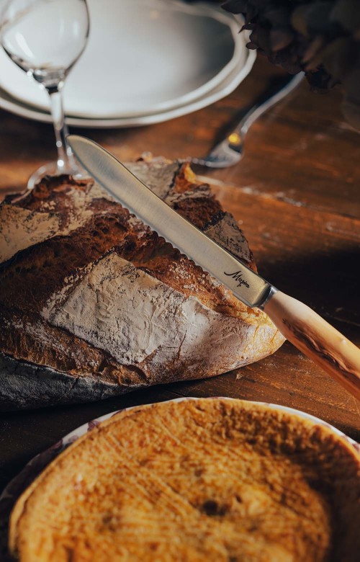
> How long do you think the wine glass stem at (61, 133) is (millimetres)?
About 87 mm, I think.
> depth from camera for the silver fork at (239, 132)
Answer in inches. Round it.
Roughly 41 in from the viewpoint.
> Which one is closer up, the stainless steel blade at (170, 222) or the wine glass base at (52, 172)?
The stainless steel blade.
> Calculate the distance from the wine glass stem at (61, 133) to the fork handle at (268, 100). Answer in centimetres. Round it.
It's about 25 cm.
